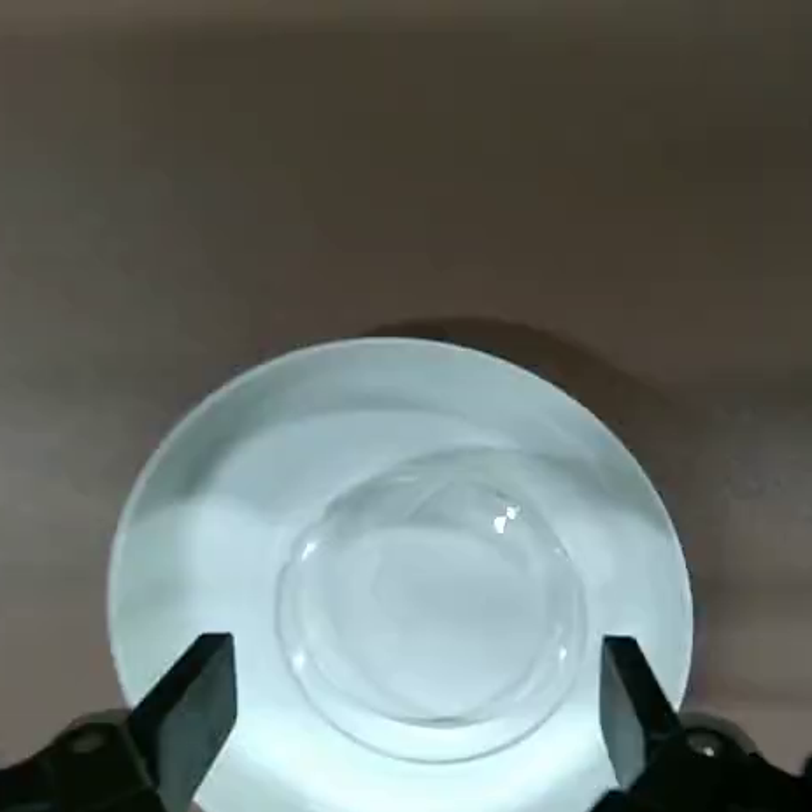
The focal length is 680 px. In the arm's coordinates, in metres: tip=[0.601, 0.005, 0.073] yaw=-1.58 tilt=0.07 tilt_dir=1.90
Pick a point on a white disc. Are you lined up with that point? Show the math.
White disc: at (402, 588)
Spot straight below the gripper: (451, 550)
Error right in the image ≈ -0.017 m
Error up in the image ≈ -0.014 m
Image right, in the arm's axes = (cos(yaw), sin(yaw)) = (cos(-1.58), sin(-1.58)) = (-0.009, -1.000)
Image up, in the arm's axes = (-sin(yaw), cos(yaw)) = (1.000, -0.009)
Move = error right × image right + error up × image up = -0.017 × (-0.009, -1.000) + (-0.014) × (1.000, -0.009) = (-0.014, 0.017) m
New position = tip + move = (0.601, 0.005) + (-0.014, 0.017) = (0.587, 0.022) m
Length of the move = √((-0.014)² + 0.017²) = 0.022 m
Lined up (within 0.02 m)? 0.022 ≥ 0.02, so no
